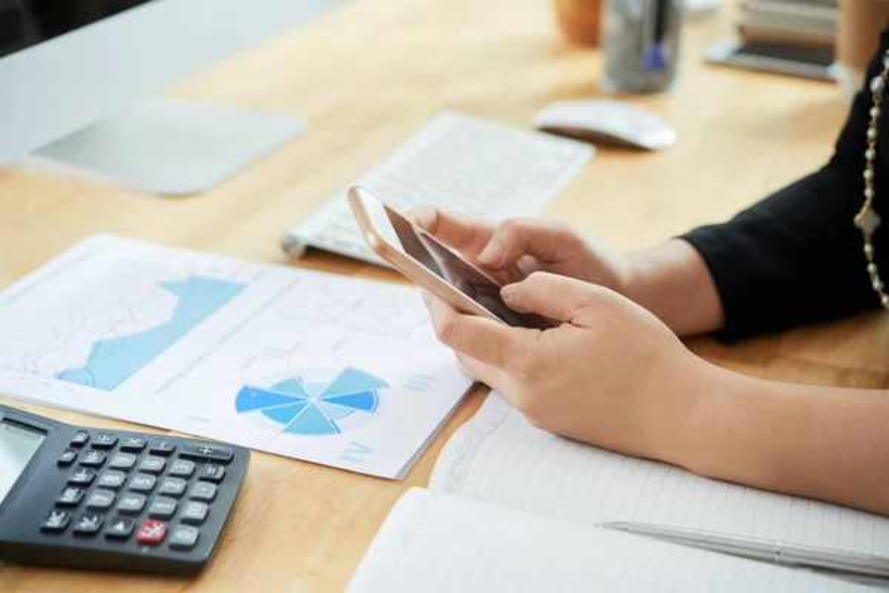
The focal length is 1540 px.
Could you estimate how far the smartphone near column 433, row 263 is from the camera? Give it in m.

0.825

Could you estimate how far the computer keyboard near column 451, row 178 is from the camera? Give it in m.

1.056

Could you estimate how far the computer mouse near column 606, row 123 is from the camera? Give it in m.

1.149

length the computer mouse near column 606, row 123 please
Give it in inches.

4.2

